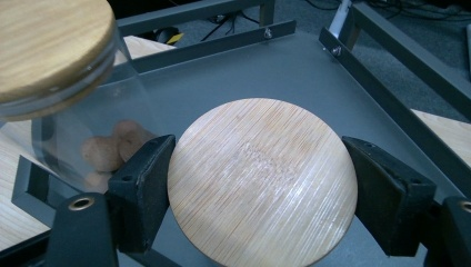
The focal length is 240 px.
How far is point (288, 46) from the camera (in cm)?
27.4
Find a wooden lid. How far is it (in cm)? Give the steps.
Location: (262, 178)
Edges: (168, 182), (356, 182)
Apparent size = 356 − 168 = 188 px
Physical size ≈ 6.6 cm
Distance from the camera = focal length × physical size / apparent size = 240 × 6.6 / 188 = 8.4 cm
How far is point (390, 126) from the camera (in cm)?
20.7
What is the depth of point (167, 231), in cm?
16.5
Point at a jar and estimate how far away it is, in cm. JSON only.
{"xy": [77, 118], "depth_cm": 8.7}
